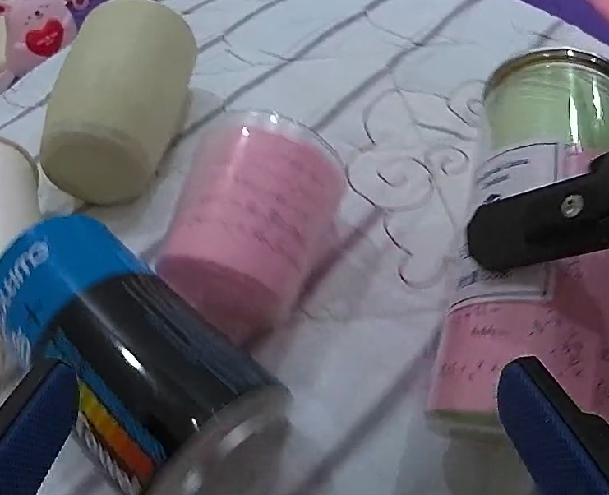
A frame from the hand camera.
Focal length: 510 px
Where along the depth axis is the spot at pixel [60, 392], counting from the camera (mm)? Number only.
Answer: 98
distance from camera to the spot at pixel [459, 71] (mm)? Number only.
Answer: 299
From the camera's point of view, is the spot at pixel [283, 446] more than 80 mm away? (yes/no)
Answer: Yes
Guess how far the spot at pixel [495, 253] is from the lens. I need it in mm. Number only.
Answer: 126
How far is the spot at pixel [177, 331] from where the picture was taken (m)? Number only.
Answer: 0.148
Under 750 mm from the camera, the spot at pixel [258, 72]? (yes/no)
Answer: Yes
